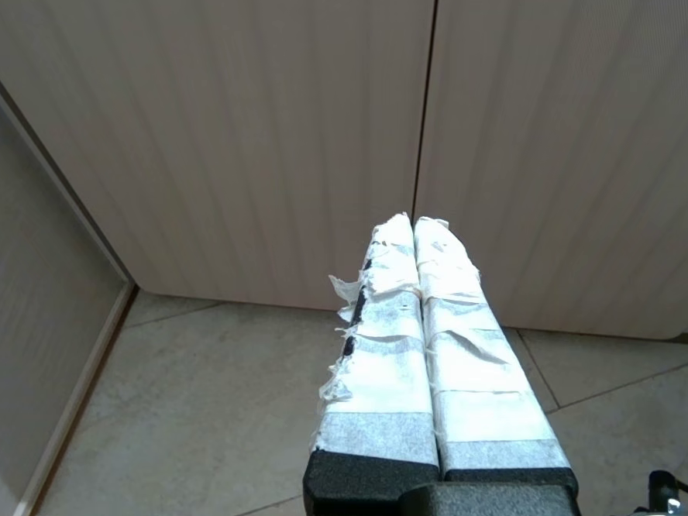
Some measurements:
### The spot at x=266, y=334 or the spot at x=552, y=302, farther from camera?
The spot at x=266, y=334

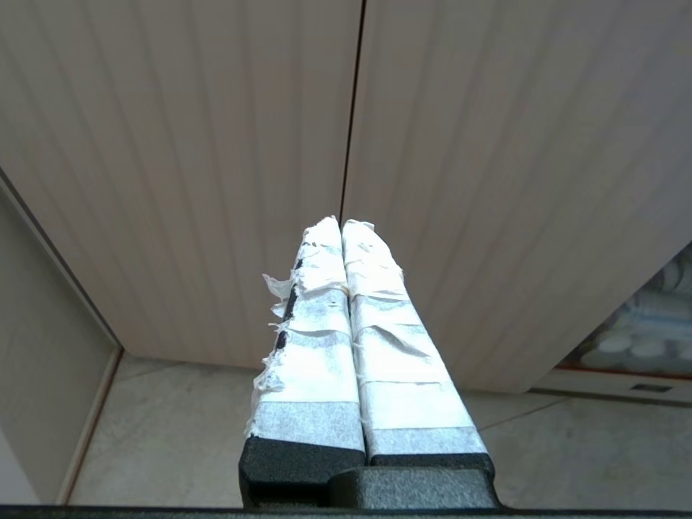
### The spot at x=295, y=208 or the spot at x=14, y=456, farther from camera?
The spot at x=14, y=456

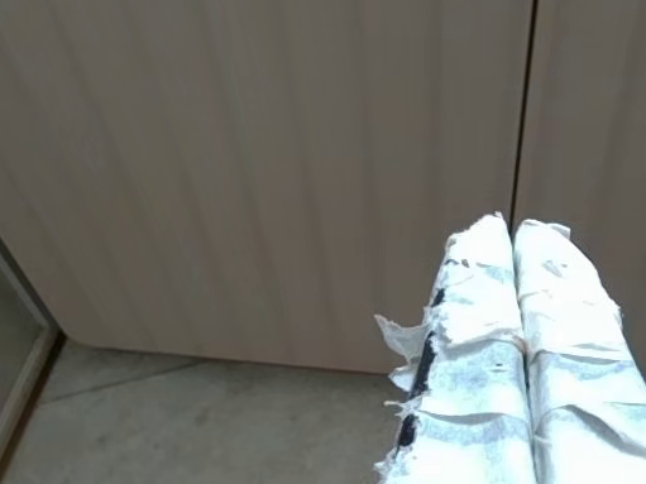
### The spot at x=625, y=111 or the spot at x=33, y=338, farther from camera?
The spot at x=33, y=338

